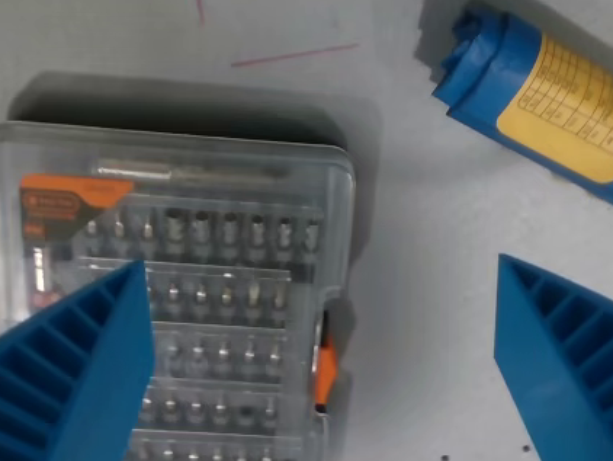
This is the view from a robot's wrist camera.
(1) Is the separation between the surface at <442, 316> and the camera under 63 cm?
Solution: yes
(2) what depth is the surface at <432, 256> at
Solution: I'd say 35.0 cm.
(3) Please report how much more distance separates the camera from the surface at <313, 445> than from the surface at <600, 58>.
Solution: 4.9 cm, approximately.
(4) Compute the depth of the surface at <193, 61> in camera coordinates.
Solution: Roughly 31.9 cm from the viewpoint.
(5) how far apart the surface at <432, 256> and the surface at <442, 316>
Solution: ~2.8 cm
